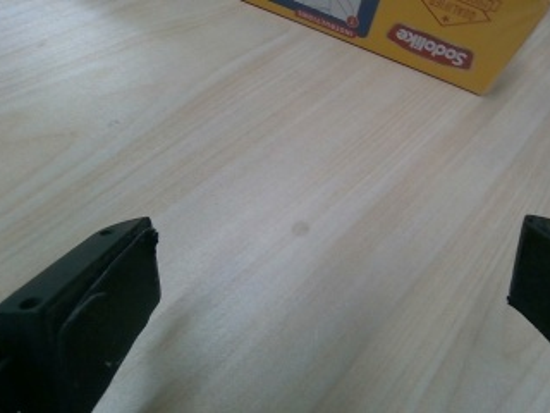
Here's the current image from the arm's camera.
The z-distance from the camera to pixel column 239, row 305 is 5 inches.
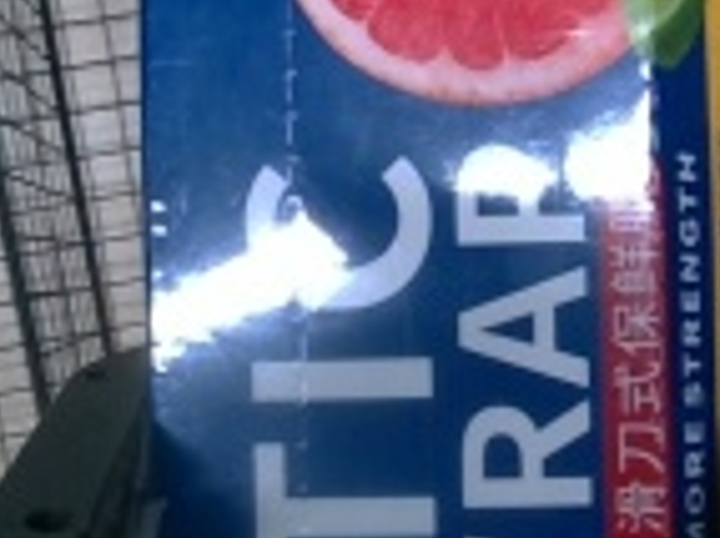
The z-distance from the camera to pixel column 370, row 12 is 3 inches.
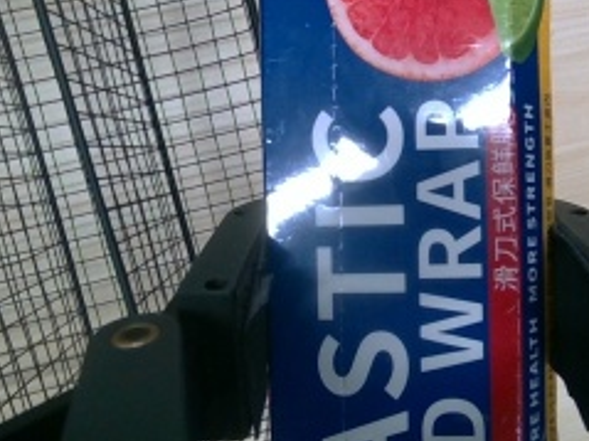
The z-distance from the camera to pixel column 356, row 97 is 3 inches.
